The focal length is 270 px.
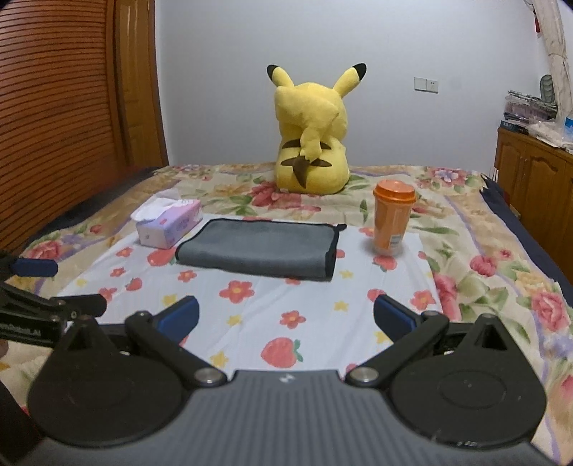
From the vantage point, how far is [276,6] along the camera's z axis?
1290 mm

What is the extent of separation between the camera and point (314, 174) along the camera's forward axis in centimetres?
77.8

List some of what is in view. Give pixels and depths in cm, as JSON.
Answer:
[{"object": "cup", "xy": [392, 222], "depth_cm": 45.4}, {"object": "towel", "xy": [261, 247], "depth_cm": 50.9}, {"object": "tissue box", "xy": [168, 224], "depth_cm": 52.8}]

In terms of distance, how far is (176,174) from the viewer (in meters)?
1.036

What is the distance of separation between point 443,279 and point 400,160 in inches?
56.58

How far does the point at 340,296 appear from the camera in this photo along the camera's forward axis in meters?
0.404

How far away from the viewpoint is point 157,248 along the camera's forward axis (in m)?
0.543

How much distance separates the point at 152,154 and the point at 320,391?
217.4 centimetres

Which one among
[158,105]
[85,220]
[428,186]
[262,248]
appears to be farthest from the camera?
[158,105]

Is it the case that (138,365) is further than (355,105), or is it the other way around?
(355,105)

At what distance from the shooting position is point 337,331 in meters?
0.340

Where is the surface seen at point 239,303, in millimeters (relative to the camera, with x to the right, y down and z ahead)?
(-75, 105, 395)

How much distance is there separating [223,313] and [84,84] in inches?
39.72

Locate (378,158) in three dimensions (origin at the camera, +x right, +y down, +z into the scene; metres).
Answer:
(0.617, -0.524, 1.694)

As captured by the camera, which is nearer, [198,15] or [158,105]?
[198,15]

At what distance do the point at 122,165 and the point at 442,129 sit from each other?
73.99 inches

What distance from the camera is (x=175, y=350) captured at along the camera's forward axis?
0.065 m

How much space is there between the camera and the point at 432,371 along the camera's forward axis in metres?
0.052
